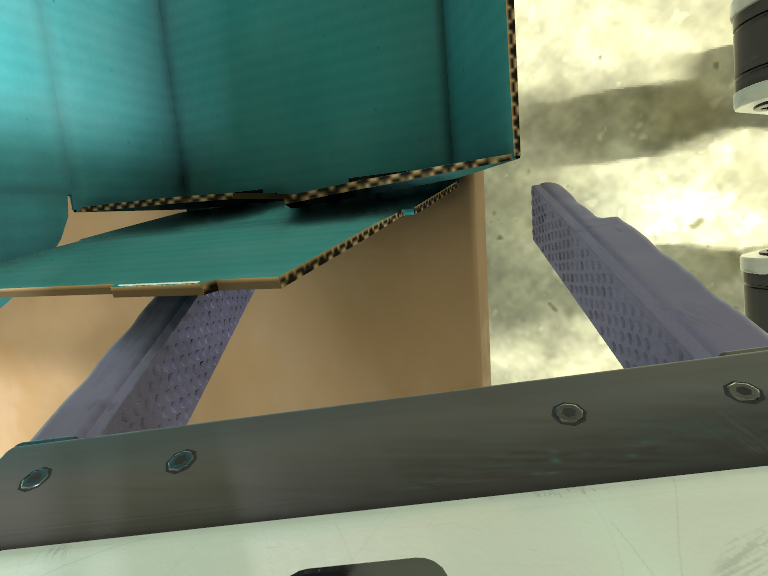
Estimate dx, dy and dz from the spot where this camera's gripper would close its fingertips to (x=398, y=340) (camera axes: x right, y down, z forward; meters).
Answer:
(0.006, 0.051, 0.063)

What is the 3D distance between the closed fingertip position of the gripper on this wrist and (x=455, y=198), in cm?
5.8

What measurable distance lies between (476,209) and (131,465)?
8.01 inches

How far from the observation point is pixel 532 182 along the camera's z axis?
0.969m

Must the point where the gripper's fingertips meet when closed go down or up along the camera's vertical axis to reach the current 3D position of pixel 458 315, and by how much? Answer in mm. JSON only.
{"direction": "down", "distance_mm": 37}

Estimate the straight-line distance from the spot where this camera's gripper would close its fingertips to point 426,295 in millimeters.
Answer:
63

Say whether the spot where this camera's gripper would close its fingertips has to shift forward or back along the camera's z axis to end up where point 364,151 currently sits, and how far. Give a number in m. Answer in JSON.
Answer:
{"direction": "forward", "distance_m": 0.051}

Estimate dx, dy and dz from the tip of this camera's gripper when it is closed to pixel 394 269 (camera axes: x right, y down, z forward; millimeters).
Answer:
(4, 12, 58)

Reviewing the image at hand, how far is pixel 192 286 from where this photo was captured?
0.117m

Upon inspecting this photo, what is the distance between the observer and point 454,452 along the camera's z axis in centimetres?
6.8

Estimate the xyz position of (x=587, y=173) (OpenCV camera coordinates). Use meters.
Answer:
(0.386, -0.217, 0.930)

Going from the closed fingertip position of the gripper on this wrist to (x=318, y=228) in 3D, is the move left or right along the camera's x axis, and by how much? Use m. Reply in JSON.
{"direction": "left", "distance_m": 0.024}

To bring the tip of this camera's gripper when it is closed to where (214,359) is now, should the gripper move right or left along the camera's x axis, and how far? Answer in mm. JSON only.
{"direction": "left", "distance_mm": 57}

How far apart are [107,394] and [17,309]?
14.13 inches

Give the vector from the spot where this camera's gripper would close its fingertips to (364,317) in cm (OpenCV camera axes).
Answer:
(-1.3, 3.9, 6.9)

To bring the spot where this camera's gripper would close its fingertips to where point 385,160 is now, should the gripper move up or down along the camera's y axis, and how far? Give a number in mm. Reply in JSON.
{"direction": "up", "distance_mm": 44}

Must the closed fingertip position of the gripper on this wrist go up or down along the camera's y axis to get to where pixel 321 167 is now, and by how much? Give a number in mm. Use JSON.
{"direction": "up", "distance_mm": 44}

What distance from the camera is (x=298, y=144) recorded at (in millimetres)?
272

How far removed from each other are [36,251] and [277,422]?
204 mm

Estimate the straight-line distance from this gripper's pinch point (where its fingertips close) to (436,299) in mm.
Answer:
64
